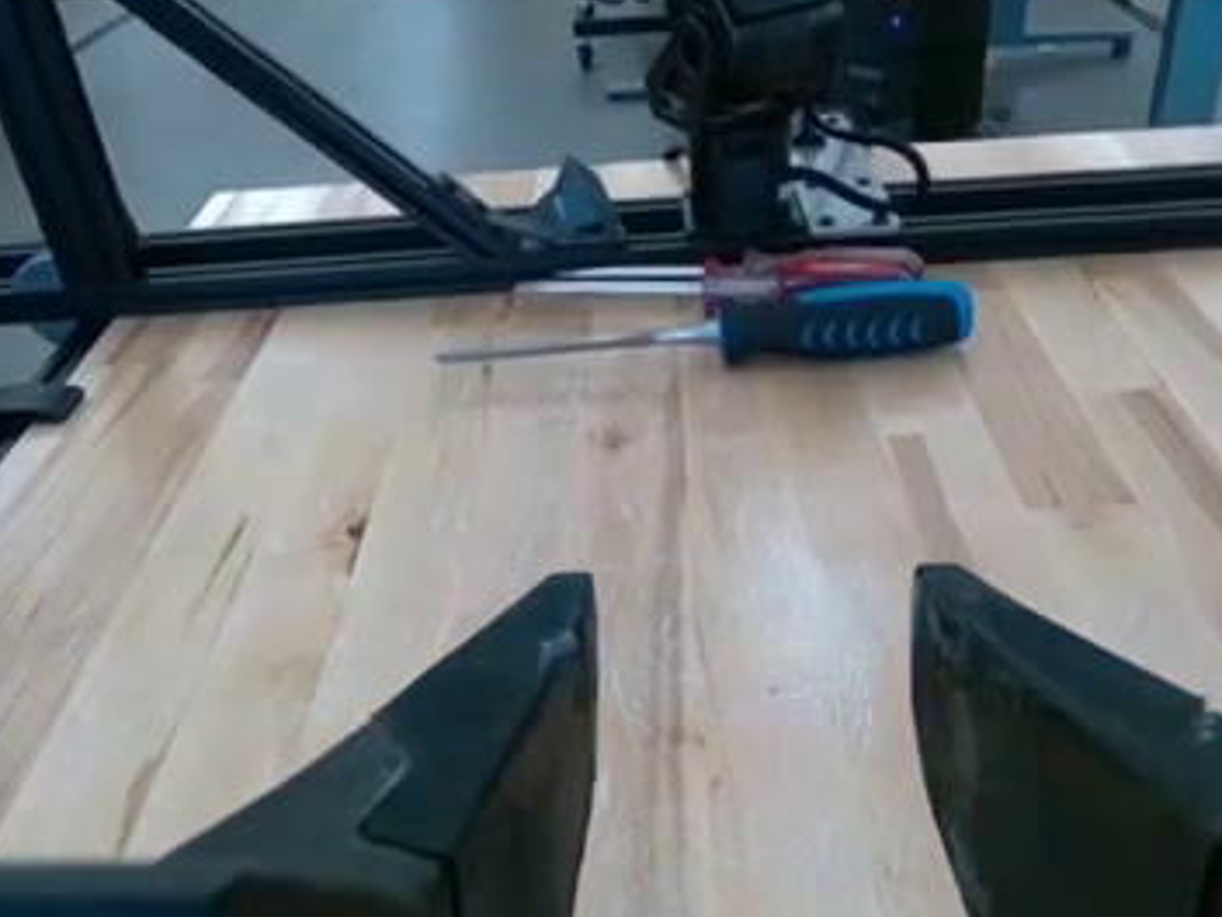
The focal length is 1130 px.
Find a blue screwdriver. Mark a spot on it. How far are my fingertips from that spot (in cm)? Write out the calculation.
Where the fingertips would meet: pixel (752, 617), depth ≈ 10.9 cm
Blue screwdriver: pixel (862, 317), depth ≈ 52.8 cm
Ahead = object depth - fingertip depth = 52.8 - 10.9 = 41.9 cm
Right of the fingertips ≈ 9.2 cm
Down from the fingertips ≈ -6.9 cm
Straight-line distance = √(ahead² + right² + down²) = √(41.9² + 9.2² + (-6.9)²) = 43.4 cm
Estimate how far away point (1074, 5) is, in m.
3.44
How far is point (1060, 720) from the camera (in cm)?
7.6
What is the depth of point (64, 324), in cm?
63.8
